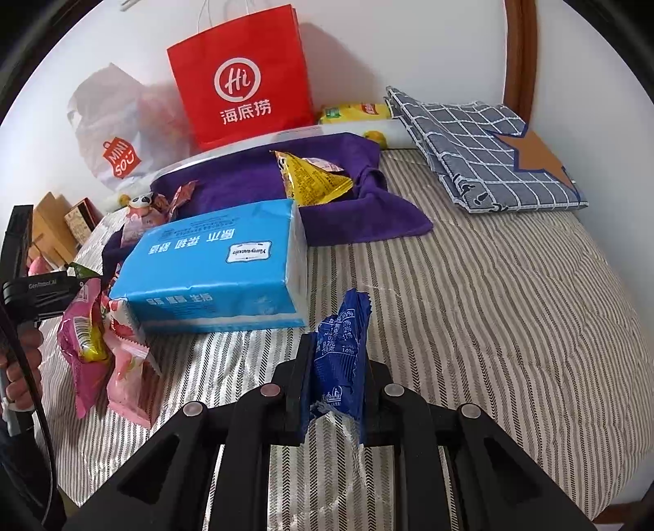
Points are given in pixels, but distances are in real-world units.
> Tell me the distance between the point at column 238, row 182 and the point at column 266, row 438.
~34.4 cm
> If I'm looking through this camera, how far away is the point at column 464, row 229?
~22.3 cm
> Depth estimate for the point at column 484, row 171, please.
~24.8 cm
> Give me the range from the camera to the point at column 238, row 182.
~32.7 cm
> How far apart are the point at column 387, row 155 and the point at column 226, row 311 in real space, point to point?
~32.8 cm
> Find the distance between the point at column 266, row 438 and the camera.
~6.1 cm
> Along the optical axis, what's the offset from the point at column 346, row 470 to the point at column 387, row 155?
~24.0 cm
